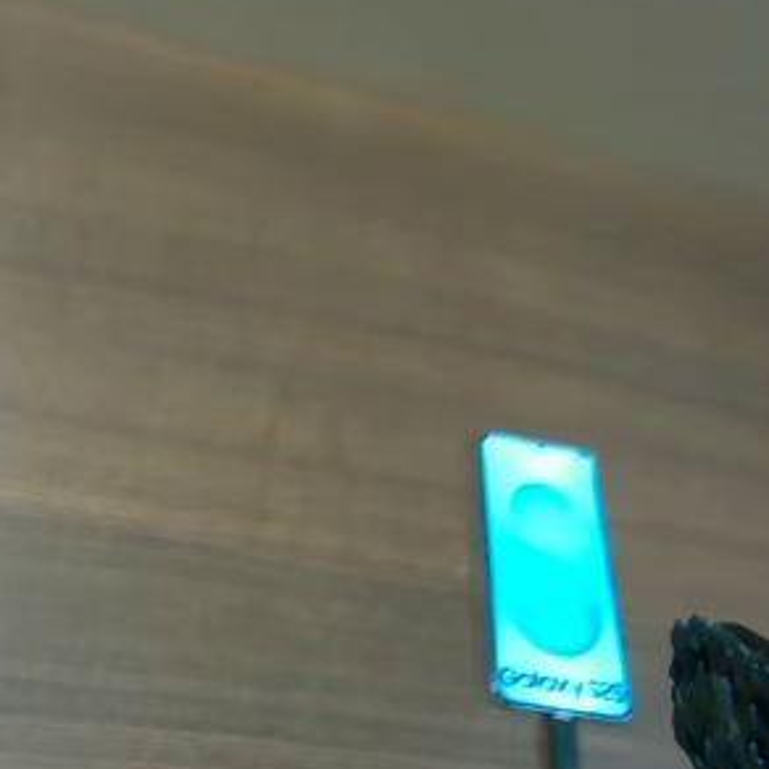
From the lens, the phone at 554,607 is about 0.42 m away.
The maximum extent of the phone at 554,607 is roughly 0.14 m.
